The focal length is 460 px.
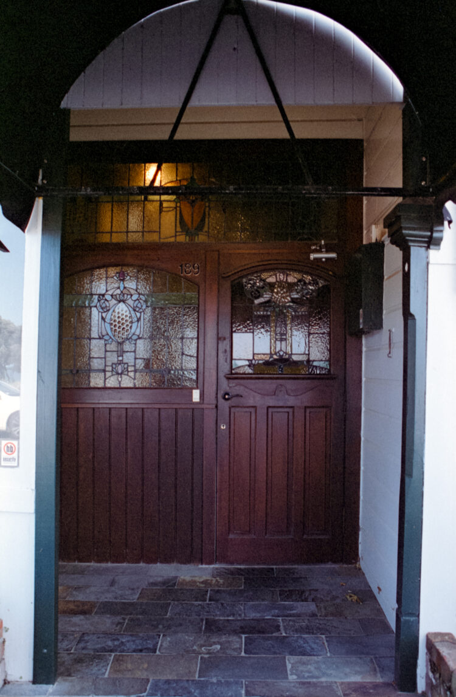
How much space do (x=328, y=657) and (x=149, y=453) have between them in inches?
73.2

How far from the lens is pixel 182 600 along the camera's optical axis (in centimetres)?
310

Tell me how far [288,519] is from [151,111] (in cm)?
346

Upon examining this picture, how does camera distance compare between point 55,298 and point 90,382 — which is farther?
point 90,382

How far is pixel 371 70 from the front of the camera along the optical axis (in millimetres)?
2426

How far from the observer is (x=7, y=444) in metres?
2.36

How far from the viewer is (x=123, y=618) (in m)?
2.87

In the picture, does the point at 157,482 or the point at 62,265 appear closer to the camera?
the point at 62,265

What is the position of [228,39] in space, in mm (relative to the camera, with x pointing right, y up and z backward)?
(2, 1673, -2461)

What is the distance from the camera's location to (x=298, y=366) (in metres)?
3.70

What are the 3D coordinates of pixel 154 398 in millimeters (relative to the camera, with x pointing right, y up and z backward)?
(-588, -405, -3652)

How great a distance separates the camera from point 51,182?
7.89ft

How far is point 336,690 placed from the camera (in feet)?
7.37

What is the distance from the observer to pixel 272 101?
2471 mm

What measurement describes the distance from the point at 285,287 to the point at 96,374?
169 cm

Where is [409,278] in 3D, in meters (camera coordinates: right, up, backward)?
(0.94, 0.36, -2.36)

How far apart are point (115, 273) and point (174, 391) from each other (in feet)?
3.52

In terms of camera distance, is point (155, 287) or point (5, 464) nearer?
point (5, 464)

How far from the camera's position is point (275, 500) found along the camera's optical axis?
3652 mm

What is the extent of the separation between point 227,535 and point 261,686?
1383mm

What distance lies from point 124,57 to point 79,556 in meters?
3.51
